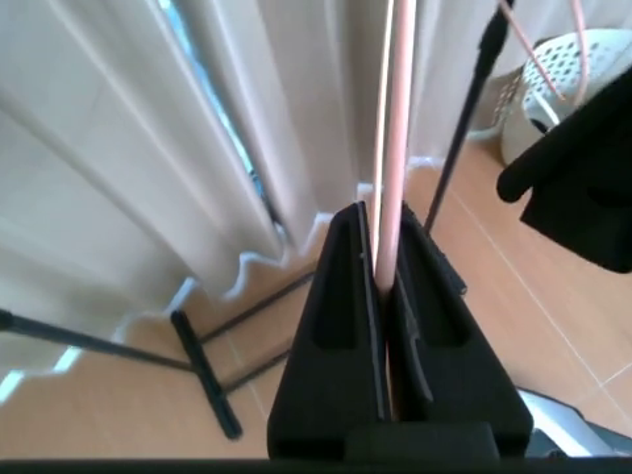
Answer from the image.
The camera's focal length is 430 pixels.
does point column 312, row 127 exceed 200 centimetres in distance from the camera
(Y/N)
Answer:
N
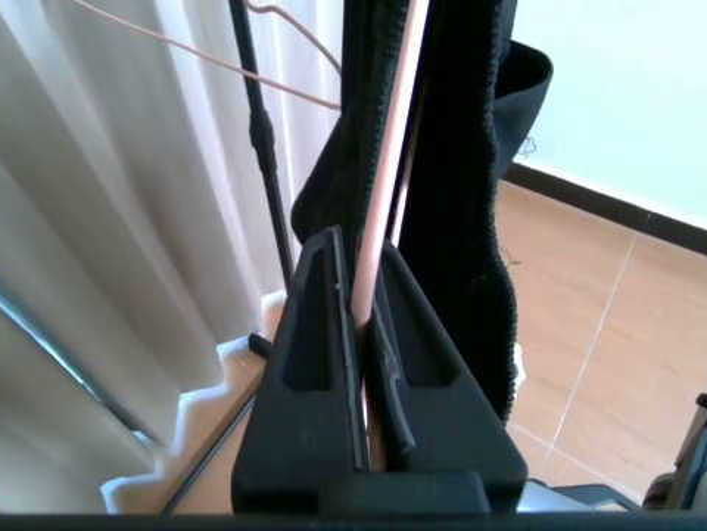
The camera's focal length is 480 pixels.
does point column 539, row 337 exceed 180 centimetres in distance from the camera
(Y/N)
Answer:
N
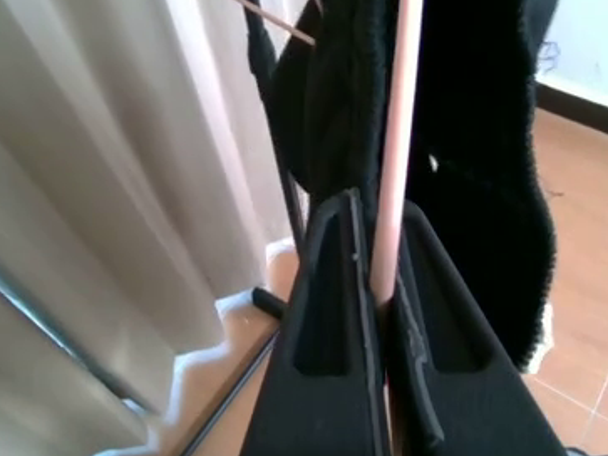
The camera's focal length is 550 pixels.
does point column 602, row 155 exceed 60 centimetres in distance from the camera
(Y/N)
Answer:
Y
